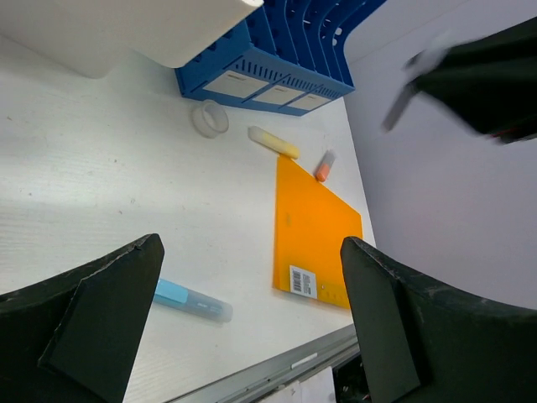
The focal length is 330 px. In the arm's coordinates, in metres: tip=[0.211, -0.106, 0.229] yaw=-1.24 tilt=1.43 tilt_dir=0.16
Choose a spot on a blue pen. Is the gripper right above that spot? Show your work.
Blue pen: pixel (172, 295)
Spot straight below the gripper: (59, 297)
Offset right in the picture: about 0.100 m
Offset up in the picture: about 0.015 m
Picture right, in the arm's axes = (cos(yaw), sin(yaw)) = (cos(-1.24), sin(-1.24)) = (0.325, -0.946)
Picture up, in the arm's axes = (-sin(yaw), cos(yaw)) = (0.946, 0.325)
Move = offset right * picture right + offset up * picture up = 0.100 * (0.325, -0.946) + 0.015 * (0.946, 0.325) = (0.047, -0.090) m
Goal = tip + move = (0.211, -0.106) + (0.047, -0.090) = (0.258, -0.196) m
Length of the move = sqrt(0.047^2 + (-0.090)^2) = 0.102 m
Lined up (within 0.02 m)? 0.102 >= 0.02, so no
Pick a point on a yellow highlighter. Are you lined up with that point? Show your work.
Yellow highlighter: pixel (258, 134)
Spot straight below the gripper: (59, 297)
Offset right in the picture: about 0.220 m
Offset up in the picture: about 0.291 m
Picture right, in the arm's axes = (cos(yaw), sin(yaw)) = (cos(-1.24), sin(-1.24)) = (0.325, -0.946)
Picture up, in the arm's axes = (-sin(yaw), cos(yaw)) = (0.946, 0.325)
Move = offset right * picture right + offset up * picture up = 0.220 * (0.325, -0.946) + 0.291 * (0.946, 0.325) = (0.347, -0.114) m
Goal = tip + move = (0.211, -0.106) + (0.347, -0.114) = (0.558, -0.220) m
Length of the move = sqrt(0.347^2 + (-0.114)^2) = 0.365 m
Lined up (within 0.02 m)? 0.365 >= 0.02, so no
